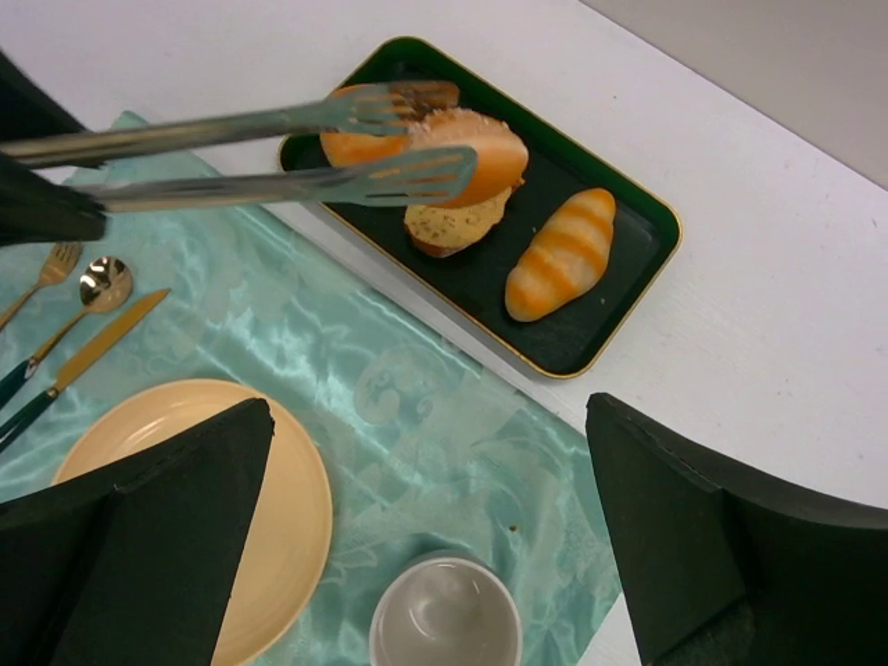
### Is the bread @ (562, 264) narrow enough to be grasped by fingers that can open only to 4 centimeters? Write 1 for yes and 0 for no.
0

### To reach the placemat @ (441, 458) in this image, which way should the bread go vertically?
down

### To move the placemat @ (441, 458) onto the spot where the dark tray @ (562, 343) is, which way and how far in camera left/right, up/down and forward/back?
right by 9.6 centimeters; up by 8.6 centimeters; forward by 2.7 centimeters

